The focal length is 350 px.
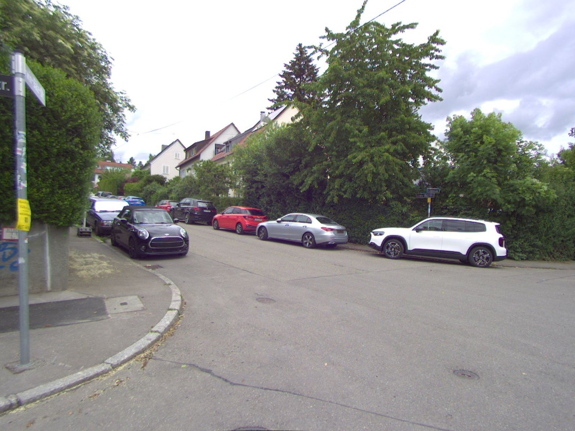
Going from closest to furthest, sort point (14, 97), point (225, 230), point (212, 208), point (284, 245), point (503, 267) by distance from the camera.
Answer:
point (14, 97) < point (503, 267) < point (284, 245) < point (225, 230) < point (212, 208)

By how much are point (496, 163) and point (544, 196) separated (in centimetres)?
219

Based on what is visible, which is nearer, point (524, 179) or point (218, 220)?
point (524, 179)

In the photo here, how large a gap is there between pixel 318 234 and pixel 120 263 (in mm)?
8274

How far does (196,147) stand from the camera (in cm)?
5272

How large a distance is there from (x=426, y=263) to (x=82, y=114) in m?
10.6

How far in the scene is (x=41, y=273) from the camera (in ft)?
18.4

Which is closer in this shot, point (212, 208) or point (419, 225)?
point (419, 225)

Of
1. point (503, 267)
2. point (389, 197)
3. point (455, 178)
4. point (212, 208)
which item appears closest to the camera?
point (503, 267)

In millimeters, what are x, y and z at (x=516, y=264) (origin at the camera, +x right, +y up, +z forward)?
(8805, -1841, 14201)

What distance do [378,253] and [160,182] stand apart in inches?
1440

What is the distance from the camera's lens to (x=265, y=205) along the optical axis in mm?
22847

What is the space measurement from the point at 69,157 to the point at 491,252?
13.0m

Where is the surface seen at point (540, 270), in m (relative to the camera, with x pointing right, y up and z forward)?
(8.29, -1.74, 12.13)

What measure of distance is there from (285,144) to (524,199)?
11.4 m

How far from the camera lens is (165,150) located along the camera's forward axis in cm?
6578

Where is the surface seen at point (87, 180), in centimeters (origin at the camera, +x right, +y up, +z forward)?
(-429, 72, 735)

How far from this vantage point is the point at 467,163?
16.9 meters

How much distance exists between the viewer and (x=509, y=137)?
15.4 meters

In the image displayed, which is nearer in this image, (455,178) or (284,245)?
(284,245)

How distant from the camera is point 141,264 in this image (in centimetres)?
911

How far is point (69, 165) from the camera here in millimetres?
5760

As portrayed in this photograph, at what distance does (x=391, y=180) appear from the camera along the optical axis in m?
17.0
